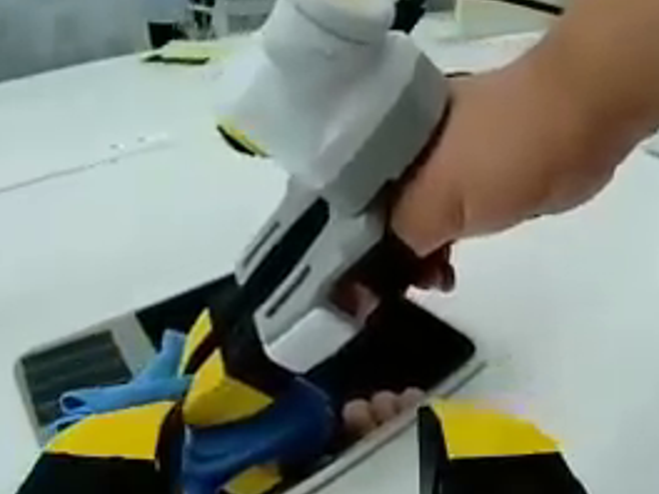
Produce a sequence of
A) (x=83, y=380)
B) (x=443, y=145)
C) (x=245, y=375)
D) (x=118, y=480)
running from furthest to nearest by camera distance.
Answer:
(x=83, y=380) > (x=245, y=375) > (x=443, y=145) > (x=118, y=480)

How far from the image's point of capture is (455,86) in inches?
7.21

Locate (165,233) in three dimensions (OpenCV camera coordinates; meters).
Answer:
(-0.133, -0.010, 0.420)

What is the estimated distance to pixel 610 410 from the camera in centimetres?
25.7

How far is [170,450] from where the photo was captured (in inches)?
4.09

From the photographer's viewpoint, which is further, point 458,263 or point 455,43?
point 455,43

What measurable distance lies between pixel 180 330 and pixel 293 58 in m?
0.212

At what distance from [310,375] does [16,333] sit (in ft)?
0.639

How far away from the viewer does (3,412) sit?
0.245 m

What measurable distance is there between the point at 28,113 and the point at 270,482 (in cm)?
74.1

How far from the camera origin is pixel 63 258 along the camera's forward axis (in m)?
0.381

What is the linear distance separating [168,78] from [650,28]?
2.833ft

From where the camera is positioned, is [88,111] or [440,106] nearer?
[440,106]

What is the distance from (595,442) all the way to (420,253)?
156 mm

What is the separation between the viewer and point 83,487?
7.8cm

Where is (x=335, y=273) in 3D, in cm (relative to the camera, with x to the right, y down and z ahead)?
(0.2, 0.9, 18.5)

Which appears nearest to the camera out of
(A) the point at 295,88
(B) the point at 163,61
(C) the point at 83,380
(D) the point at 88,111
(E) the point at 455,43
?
(A) the point at 295,88

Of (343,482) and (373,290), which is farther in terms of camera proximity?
(343,482)

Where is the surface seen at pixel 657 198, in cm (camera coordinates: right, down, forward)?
(33.8, -3.8, 46.8)

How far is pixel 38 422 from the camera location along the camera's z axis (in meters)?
0.241

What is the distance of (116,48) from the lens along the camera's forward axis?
1163mm

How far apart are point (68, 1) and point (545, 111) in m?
1.242

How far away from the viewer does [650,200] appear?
1.526 ft
